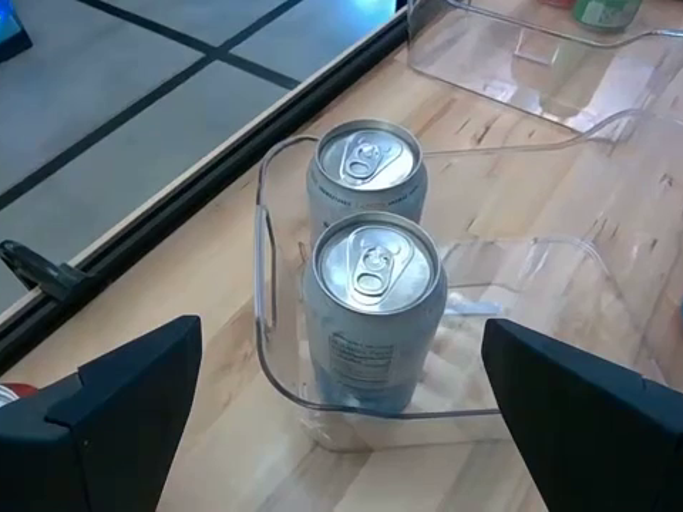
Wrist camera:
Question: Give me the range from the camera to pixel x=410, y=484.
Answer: approximately 10.4 inches

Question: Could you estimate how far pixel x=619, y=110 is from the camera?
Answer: approximately 18.3 inches

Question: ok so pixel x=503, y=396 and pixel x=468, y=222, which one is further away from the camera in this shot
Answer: pixel x=468, y=222

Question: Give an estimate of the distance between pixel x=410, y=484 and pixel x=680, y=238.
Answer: approximately 11.1 inches

